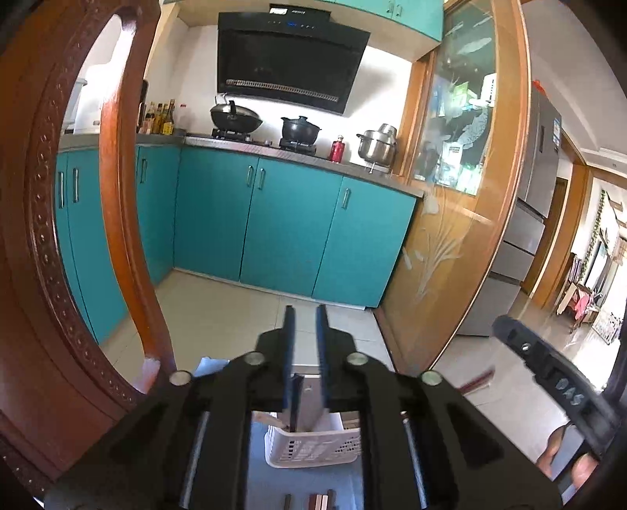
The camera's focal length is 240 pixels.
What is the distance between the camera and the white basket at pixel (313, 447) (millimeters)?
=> 195 millimeters
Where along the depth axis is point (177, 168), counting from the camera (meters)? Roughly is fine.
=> 1.05 meters
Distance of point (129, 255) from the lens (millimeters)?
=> 206 millimeters
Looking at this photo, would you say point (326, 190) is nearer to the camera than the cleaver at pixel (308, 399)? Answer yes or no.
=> No
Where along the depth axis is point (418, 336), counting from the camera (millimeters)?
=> 938 millimeters
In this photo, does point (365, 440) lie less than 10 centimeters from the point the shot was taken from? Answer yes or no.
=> Yes
